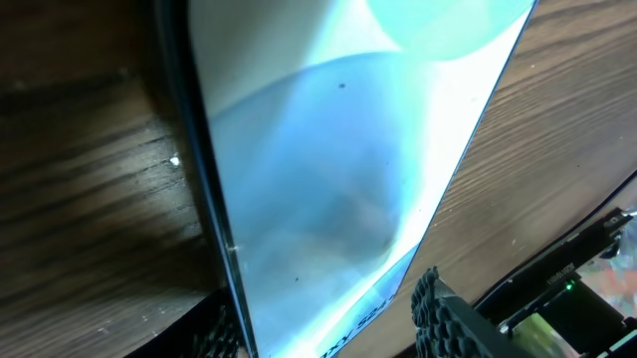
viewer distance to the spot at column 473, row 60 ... 75 mm.
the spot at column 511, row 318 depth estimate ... 323 mm.
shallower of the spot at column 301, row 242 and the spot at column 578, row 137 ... The spot at column 301, row 242.
